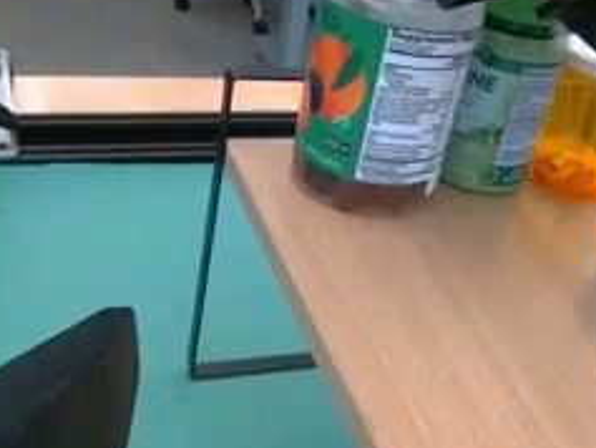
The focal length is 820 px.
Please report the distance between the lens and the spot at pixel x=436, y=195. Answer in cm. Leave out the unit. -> 35.0
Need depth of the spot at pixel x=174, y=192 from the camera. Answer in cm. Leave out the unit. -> 58.4
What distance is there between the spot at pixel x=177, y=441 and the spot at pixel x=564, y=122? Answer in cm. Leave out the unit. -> 23.8
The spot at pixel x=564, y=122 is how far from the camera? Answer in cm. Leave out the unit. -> 36.0
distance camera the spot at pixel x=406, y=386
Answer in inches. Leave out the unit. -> 9.8
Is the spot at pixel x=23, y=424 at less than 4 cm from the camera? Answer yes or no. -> No.
